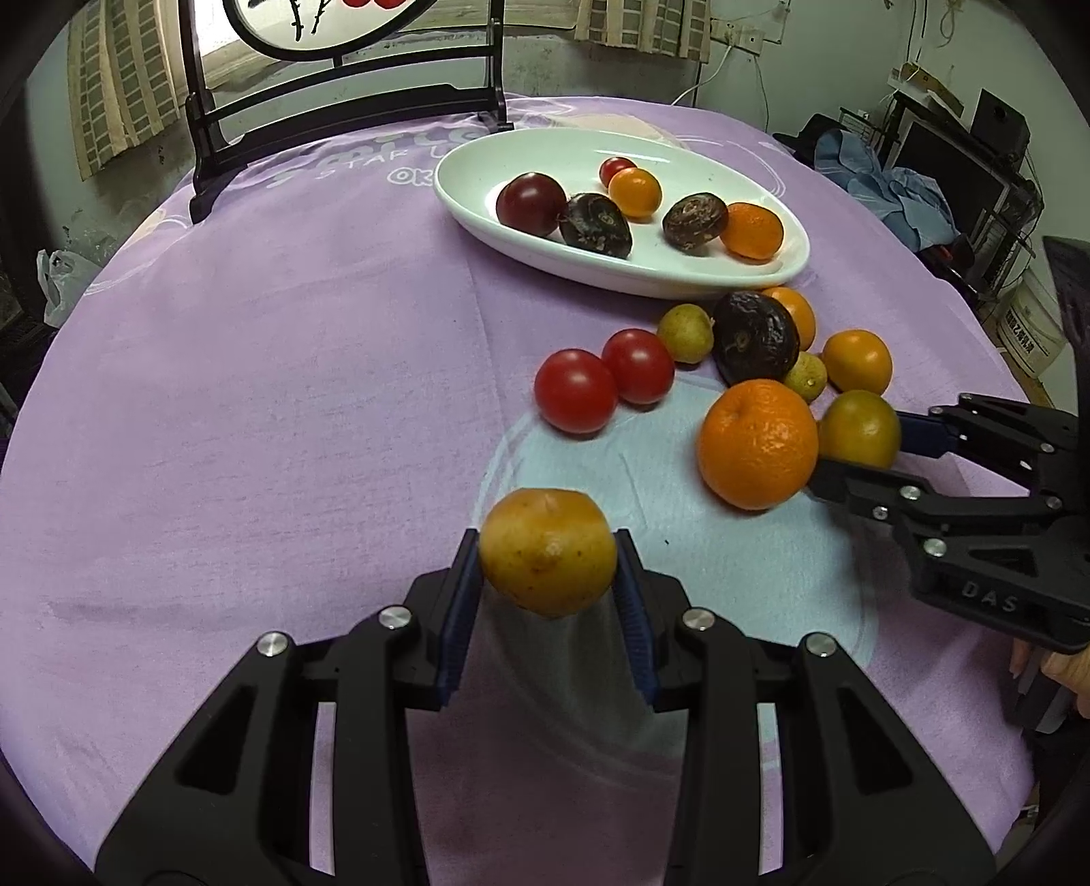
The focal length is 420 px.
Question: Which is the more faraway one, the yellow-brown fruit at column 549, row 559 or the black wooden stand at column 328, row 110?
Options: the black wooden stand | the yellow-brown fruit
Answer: the black wooden stand

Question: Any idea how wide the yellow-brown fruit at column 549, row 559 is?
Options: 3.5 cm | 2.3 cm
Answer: 3.5 cm

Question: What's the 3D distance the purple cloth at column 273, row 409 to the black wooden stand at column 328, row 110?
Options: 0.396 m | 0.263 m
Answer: 0.396 m

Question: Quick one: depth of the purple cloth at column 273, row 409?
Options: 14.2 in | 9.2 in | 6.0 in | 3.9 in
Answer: 6.0 in

